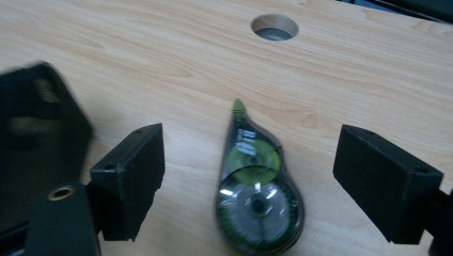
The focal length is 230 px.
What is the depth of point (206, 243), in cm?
12.7
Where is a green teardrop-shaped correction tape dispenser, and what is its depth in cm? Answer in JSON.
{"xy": [259, 204], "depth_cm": 12.4}
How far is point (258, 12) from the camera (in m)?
0.259
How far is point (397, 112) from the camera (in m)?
0.179
